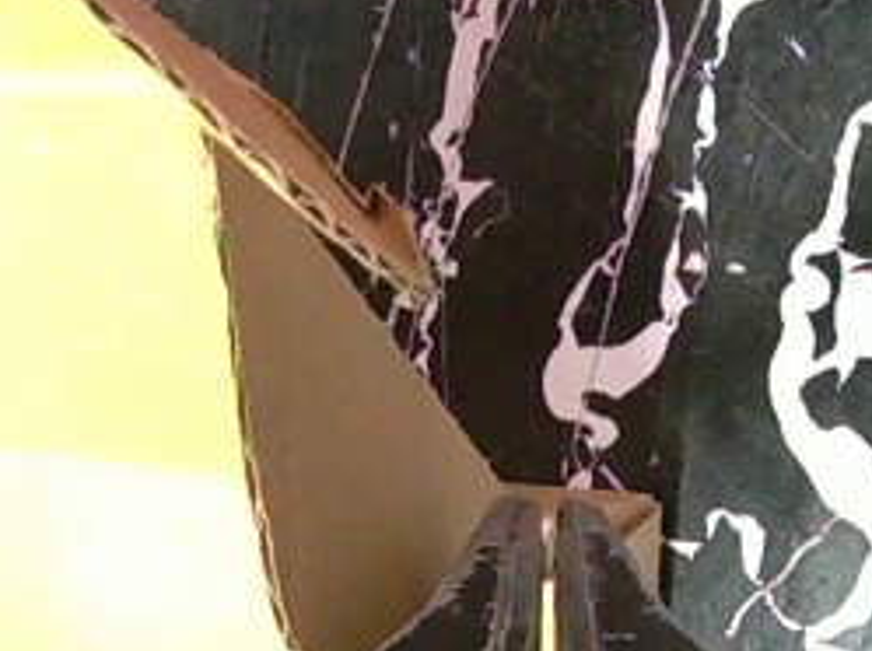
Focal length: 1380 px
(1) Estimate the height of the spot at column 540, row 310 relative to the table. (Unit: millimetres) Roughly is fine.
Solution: 0 mm
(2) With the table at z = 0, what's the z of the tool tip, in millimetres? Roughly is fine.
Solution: 86 mm
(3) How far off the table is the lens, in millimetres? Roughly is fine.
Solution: 221 mm
